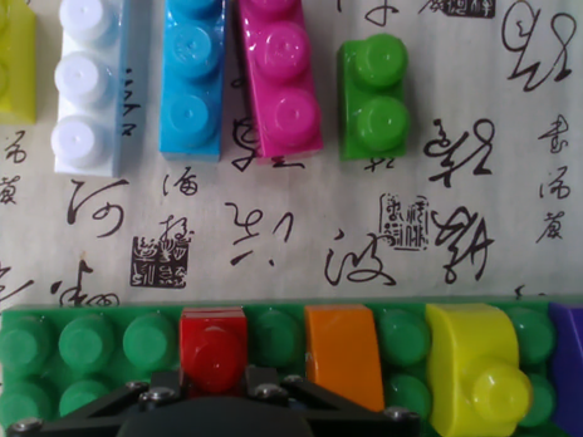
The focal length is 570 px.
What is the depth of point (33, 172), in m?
0.316
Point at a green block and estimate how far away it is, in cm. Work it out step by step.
Position in the image: (373, 58)
Endpoints: (338, 98), (402, 96)
Size in pixels = sqrt((402 - 338)**2 + (98 - 96)**2) = 64 px
Actual size ~ 3.3 cm
Depth = focal length * actual size / size in pixels = 570 * 3.3 / 64 = 29.4 cm
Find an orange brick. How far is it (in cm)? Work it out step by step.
Position in the image: (342, 366)
Endpoints: (306, 359), (378, 357)
Size in pixels = sqrt((378 - 306)**2 + (359 - 357)**2) = 72 px
Actual size ~ 3.3 cm
Depth = focal length * actual size / size in pixels = 570 * 3.3 / 72 = 26.1 cm
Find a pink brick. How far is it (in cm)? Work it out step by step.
Position in the image: (287, 111)
Endpoints: (249, 80), (310, 72)
Size in pixels = sqrt((310 - 249)**2 + (80 - 72)**2) = 62 px
Actual size ~ 3.0 cm
Depth = focal length * actual size / size in pixels = 570 * 3.0 / 62 = 27.6 cm
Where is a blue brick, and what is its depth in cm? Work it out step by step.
Position in the image: (194, 142)
Endpoints: (163, 78), (223, 81)
Size in pixels = sqrt((223 - 163)**2 + (81 - 78)**2) = 60 px
Actual size ~ 3.0 cm
Depth = focal length * actual size / size in pixels = 570 * 3.0 / 60 = 28.5 cm
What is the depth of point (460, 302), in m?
0.306
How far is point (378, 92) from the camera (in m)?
0.293
